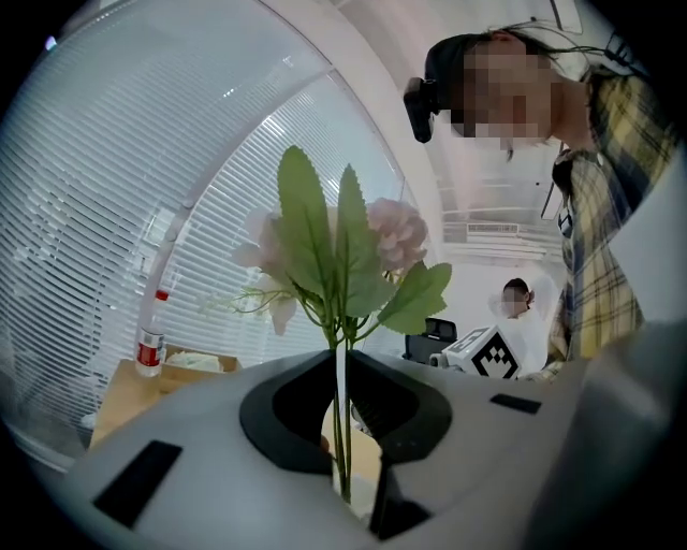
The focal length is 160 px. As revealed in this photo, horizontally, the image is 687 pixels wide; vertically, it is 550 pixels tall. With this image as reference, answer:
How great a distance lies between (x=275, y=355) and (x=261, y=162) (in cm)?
73.0

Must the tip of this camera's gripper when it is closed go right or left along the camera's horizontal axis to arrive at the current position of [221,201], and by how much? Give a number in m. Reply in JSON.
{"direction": "left", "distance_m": 0.380}

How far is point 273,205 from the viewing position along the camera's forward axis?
0.538m

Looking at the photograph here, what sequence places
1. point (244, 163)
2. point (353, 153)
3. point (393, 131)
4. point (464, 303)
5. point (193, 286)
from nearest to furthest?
point (193, 286) < point (244, 163) < point (353, 153) < point (393, 131) < point (464, 303)

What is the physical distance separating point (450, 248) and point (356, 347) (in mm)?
2898

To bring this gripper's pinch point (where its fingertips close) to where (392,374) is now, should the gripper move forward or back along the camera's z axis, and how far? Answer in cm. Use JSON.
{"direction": "back", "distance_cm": 3.7}

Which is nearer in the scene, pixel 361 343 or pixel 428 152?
pixel 361 343

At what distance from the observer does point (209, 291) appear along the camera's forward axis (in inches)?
15.98

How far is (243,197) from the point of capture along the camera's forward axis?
1.488 feet

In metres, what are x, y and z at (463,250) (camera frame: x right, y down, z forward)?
(2.324, -0.439, 2.688)

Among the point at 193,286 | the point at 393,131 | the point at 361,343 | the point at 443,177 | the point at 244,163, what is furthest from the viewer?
the point at 443,177

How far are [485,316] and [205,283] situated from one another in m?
3.539

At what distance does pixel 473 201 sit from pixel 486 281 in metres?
1.498

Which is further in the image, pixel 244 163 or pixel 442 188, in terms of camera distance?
pixel 442 188

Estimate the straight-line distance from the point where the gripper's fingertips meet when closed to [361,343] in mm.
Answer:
996

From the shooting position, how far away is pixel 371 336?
3.645ft

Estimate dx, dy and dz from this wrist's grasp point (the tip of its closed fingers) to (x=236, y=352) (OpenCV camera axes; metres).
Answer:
(-0.374, 0.221, 0.357)

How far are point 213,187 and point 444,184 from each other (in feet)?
10.236

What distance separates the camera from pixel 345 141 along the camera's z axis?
776 millimetres

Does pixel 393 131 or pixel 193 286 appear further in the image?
pixel 393 131

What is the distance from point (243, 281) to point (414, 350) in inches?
57.28

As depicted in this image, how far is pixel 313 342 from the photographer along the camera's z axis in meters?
0.723

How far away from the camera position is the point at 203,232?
37.9 centimetres

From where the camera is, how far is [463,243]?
2.638 metres

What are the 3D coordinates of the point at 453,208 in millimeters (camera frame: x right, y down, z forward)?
(2148, -1255, 2659)

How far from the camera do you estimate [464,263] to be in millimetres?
2816

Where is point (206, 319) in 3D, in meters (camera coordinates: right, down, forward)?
(-0.415, 0.141, 0.399)
